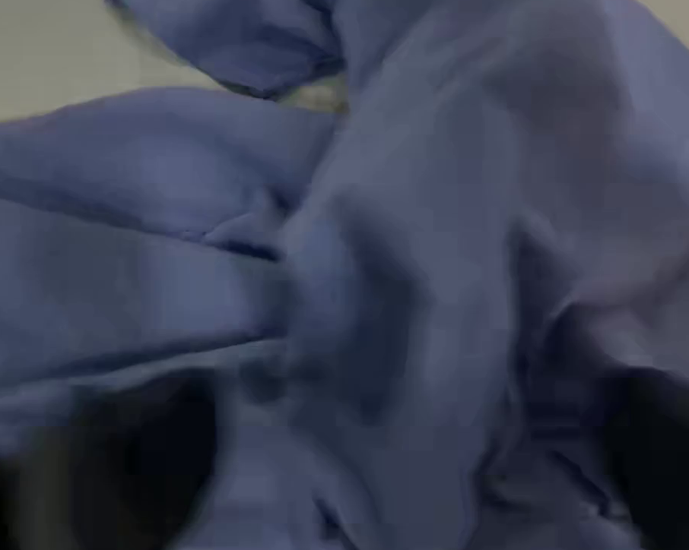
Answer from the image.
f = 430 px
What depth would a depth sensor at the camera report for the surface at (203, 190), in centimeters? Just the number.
14.3
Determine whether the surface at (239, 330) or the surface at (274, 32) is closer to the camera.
surface at (239, 330)
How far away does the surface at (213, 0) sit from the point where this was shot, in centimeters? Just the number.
16.4
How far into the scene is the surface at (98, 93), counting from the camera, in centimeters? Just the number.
17.2
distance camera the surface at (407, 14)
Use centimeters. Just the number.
13.8
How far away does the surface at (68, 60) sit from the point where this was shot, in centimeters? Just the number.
17.8
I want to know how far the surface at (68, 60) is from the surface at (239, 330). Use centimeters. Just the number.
17.2
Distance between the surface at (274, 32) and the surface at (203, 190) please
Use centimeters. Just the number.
8.2
